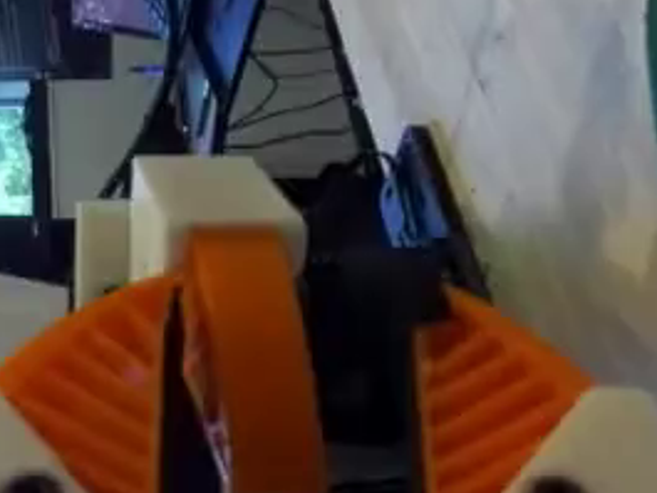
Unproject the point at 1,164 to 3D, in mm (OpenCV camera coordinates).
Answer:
(-1259, -315, 3417)

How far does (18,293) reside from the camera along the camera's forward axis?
281 millimetres

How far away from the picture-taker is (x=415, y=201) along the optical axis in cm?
50.2

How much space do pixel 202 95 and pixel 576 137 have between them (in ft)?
3.100

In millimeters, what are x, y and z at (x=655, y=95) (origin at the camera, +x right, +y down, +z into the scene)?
(94, -44, 269)

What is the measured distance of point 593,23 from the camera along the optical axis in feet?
1.138

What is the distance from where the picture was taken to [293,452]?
162mm

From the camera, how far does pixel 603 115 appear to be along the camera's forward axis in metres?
0.344

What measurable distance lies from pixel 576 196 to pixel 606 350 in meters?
0.061

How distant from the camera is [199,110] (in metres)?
1.280

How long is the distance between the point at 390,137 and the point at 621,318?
252mm

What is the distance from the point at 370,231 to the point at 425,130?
0.340 feet

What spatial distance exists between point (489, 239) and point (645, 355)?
12.4 cm

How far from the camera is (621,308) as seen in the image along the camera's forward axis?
0.340m

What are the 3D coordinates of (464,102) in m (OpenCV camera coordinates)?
(0.067, -0.072, 0.458)

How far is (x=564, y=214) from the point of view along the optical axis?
1.224ft

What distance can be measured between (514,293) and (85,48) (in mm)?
1806

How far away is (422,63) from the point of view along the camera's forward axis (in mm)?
509
